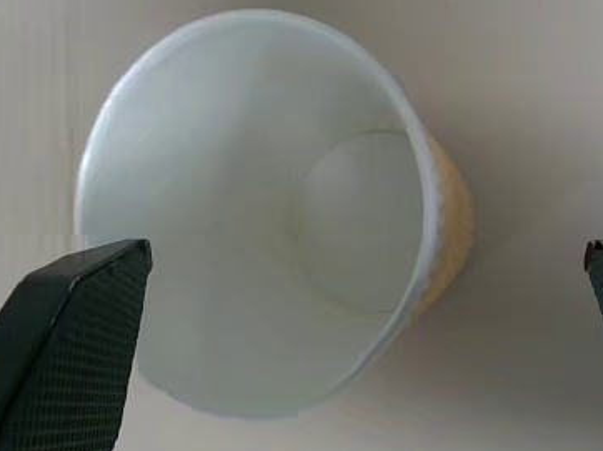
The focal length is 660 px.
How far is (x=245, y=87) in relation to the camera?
5.84 inches

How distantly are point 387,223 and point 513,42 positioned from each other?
0.060 meters

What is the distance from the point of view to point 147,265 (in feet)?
0.340

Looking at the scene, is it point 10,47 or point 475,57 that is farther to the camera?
point 10,47

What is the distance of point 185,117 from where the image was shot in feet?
0.478

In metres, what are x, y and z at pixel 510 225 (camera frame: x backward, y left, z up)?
(-0.175, -0.056, 0.000)

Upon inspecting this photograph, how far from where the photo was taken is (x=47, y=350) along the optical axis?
6.7 centimetres

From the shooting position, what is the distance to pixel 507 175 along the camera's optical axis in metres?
0.176

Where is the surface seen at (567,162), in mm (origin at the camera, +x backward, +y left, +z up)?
(-169, -69, 16)

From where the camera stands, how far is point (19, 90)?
25.9cm

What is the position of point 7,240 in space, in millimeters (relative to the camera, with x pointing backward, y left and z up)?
(-264, 119, -6)

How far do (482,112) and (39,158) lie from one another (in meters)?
0.170

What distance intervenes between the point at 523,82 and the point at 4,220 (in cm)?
20.4

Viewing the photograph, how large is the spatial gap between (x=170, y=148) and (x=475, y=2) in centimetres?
9.5

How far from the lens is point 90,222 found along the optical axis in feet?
0.450

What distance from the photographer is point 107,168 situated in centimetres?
13.8

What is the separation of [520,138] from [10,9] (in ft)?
0.671

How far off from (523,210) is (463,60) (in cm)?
4.5

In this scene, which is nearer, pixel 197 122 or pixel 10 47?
pixel 197 122

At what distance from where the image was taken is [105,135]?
0.439 feet

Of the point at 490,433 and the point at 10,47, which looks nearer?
the point at 490,433
